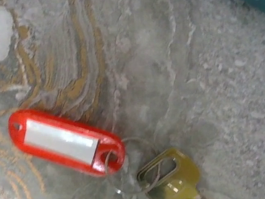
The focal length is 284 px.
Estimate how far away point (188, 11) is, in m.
0.12
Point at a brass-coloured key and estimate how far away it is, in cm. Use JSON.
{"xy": [168, 176], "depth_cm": 11.9}
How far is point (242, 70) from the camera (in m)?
0.12
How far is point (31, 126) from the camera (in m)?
0.11
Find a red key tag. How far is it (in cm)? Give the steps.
Location: (66, 142)
Endpoints: (7, 123), (124, 161)
Size in pixels = sqrt((124 - 7)^2 + (161 - 123)^2) = 123 px
Physical size: about 4.9 cm
Depth = focal length * physical size / size in pixels = 284 * 4.9 / 123 = 11.3 cm
